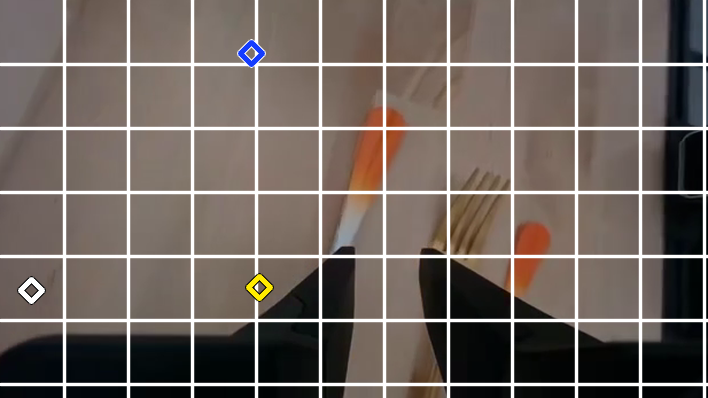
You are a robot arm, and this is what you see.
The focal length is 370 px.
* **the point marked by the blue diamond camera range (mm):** 180
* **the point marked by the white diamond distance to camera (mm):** 140
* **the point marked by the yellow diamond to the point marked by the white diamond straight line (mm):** 84
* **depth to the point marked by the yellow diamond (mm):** 161
